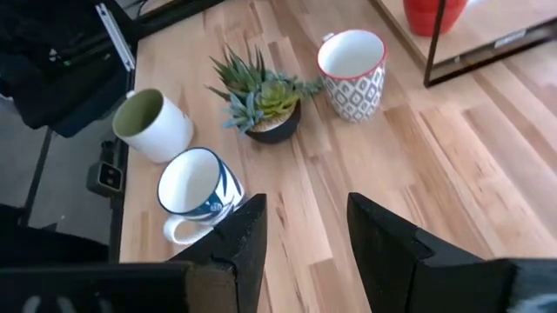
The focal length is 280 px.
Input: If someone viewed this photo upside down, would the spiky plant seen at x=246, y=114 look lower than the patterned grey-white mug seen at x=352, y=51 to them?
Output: no
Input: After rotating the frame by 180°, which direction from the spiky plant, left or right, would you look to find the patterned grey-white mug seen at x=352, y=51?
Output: left
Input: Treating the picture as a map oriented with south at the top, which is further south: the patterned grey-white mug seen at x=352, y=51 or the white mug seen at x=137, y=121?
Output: the patterned grey-white mug
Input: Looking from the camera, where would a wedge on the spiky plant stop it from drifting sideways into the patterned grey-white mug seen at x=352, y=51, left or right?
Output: right
